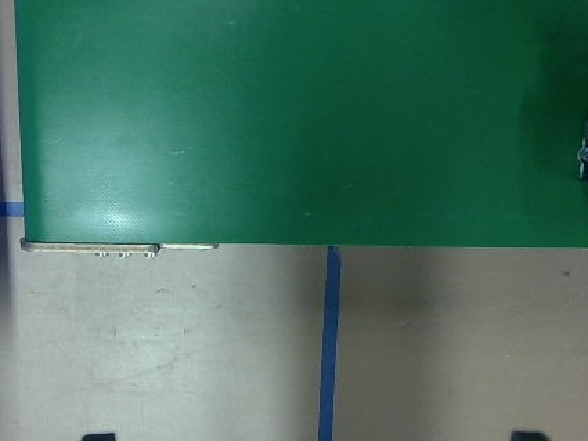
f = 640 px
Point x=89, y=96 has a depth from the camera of 35.3 centimeters.
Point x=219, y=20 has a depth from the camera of 35.0 centimeters.
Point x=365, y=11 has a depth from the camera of 35.3 centimeters.
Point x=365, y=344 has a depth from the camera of 45.2 centimeters.
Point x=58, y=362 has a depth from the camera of 44.6 centimeters.
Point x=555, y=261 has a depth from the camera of 44.8 centimeters.
